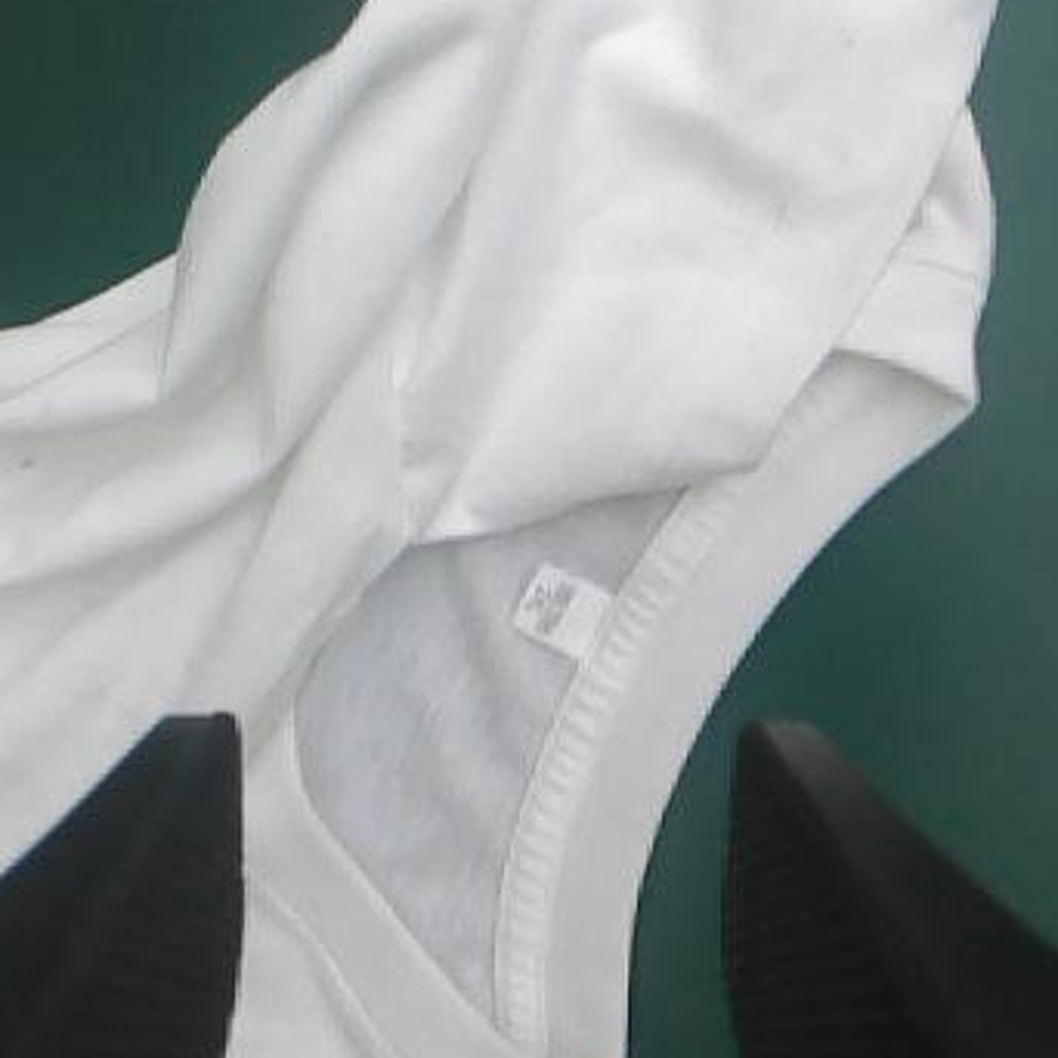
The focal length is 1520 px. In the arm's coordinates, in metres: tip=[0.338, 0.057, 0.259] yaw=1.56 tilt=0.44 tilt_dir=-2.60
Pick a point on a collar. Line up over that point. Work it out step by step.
Collar: at (626, 685)
Going straight down, the gripper lands at: (682, 607)
Error right in the image: about -0.010 m
Error up in the image: about -0.016 m
Image right, in the arm's axes = (cos(yaw), sin(yaw)) = (cos(1.56), sin(1.56)) = (0.011, 1.000)
Image up, in the arm's axes = (-sin(yaw), cos(yaw)) = (-1.000, 0.011)
Move = error right * image right + error up * image up = -0.010 * (0.011, 1.000) + (-0.016) * (-1.000, 0.011) = (0.016, -0.010) m
Goal = tip + move = (0.338, 0.057) + (0.016, -0.010) = (0.354, 0.047) m
Length of the move = sqrt(0.016^2 + (-0.010)^2) = 0.019 m
Lined up before moving (within 0.02 m)? 0.019 < 0.02, so yes
